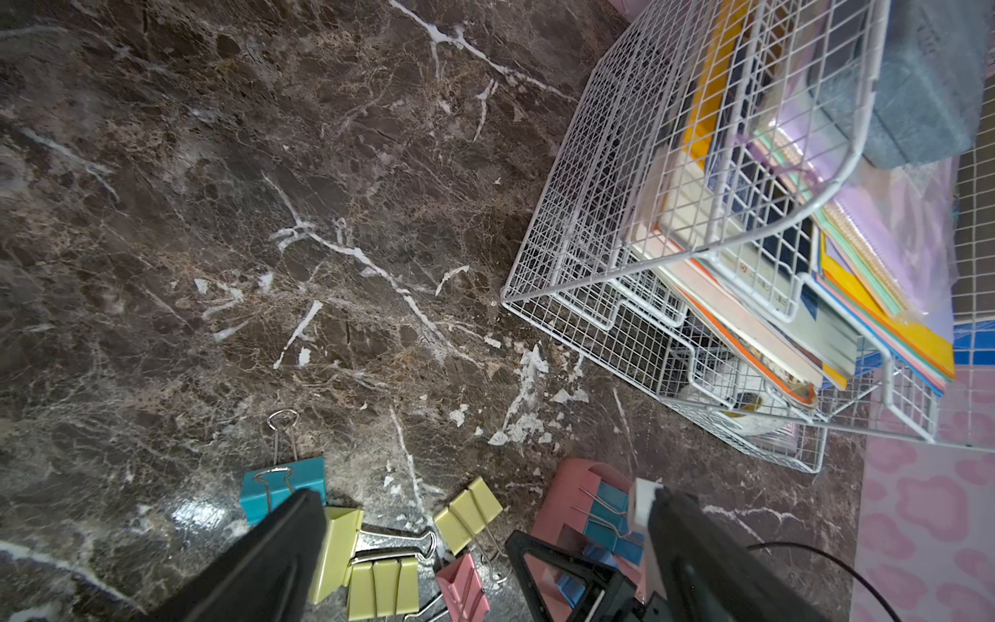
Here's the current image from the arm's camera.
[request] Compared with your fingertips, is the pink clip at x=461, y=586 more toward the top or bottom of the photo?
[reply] Bottom
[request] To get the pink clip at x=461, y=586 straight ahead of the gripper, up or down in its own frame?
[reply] Down
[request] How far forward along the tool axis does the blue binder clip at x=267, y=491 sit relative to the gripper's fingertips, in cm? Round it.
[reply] 9 centimetres
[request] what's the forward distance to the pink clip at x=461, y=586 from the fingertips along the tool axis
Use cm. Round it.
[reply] 9 centimetres
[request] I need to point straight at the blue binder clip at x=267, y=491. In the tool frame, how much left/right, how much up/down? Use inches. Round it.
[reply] Left 5 inches, down 4 inches
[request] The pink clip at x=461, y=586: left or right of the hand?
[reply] Left
